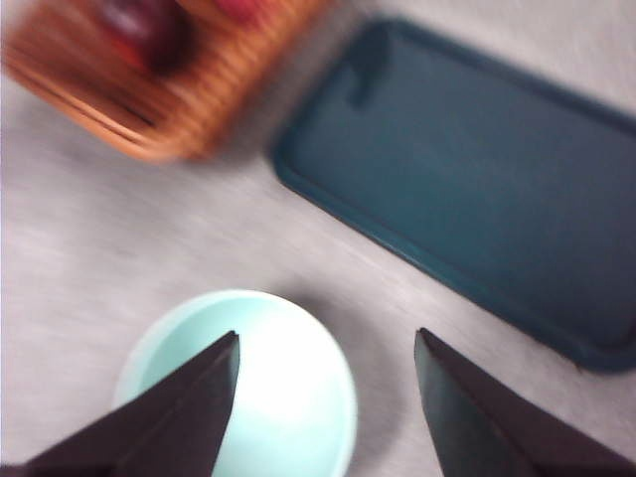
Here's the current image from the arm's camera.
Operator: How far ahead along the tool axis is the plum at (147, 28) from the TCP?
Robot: 24.6 centimetres.
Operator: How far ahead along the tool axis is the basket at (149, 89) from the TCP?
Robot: 27.7 centimetres.
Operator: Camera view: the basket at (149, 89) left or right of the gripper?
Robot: Left.
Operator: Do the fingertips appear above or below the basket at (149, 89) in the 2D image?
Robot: Below.
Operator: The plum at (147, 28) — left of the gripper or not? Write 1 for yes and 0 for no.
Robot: 1
